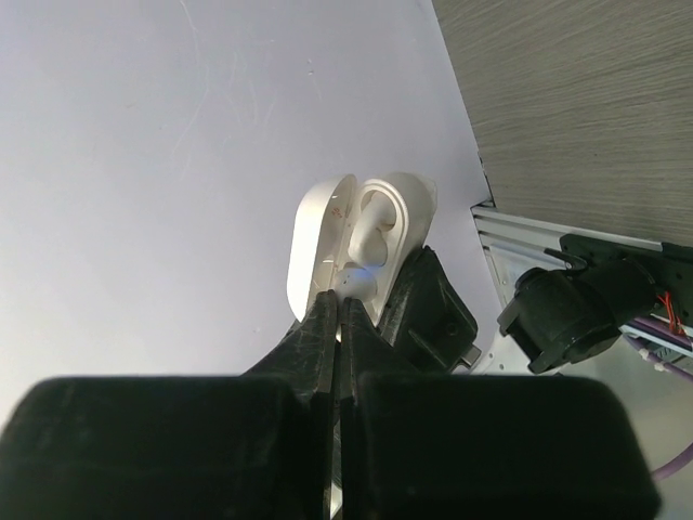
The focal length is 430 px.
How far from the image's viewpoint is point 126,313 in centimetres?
61.6

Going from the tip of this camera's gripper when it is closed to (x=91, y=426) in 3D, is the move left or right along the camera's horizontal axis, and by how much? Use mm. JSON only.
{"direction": "left", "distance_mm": 17}

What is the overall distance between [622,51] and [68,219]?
0.653m

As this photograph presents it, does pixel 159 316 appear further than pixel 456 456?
Yes

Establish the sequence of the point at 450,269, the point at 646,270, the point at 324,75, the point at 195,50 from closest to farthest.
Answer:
the point at 646,270
the point at 195,50
the point at 324,75
the point at 450,269

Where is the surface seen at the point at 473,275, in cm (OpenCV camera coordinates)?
(22.1, 2.9, 74.5)

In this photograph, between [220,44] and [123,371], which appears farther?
[123,371]

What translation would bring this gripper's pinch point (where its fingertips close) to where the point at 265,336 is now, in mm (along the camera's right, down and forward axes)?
(-129, 105, 528)

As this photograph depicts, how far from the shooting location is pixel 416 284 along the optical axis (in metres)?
0.150

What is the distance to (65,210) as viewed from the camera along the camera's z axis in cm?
56.6

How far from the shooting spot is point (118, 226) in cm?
58.7

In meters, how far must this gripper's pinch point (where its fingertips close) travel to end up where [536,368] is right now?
0.314

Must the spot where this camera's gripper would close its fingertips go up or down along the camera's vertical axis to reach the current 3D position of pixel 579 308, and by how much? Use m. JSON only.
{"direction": "down", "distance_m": 0.025}

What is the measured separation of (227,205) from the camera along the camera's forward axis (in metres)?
0.617

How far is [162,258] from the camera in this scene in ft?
2.006

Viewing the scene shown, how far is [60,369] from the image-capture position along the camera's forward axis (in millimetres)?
612

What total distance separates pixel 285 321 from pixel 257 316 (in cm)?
4.5

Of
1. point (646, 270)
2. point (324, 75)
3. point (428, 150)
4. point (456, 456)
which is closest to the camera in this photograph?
point (456, 456)

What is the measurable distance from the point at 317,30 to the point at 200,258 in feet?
1.200

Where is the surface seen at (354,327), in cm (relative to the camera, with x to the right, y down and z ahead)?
(0.2, 1.8, 11.1)

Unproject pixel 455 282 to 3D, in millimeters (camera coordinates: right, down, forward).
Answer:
(187, 40, 740)

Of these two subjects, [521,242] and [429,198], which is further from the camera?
[521,242]

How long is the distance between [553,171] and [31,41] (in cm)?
64.7

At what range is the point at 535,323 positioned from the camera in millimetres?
389

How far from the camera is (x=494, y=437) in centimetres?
3.2

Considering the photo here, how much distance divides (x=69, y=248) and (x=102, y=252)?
41 mm

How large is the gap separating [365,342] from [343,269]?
2.07 inches
